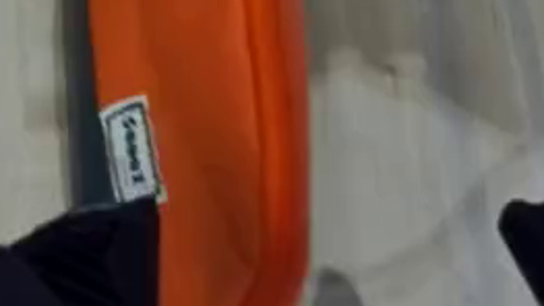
how much deeper in the frame is the spot at (65, 79) than the bag at (199, 92)
Answer in centimetres. Just the number.

7.6

Between the spot at (199, 249) and the spot at (445, 278), which is nearer the lens?

spot at (199, 249)

Nearer to camera: the spot at (272, 75), or the spot at (375, 154)?

spot at (272, 75)

How far away from the viewer does the spot at (232, 106) sit? Answer in centimetres. Just the number.

21.1

Camera distance of the spot at (222, 294)? Answer in centimetres. Just the number.

22.5

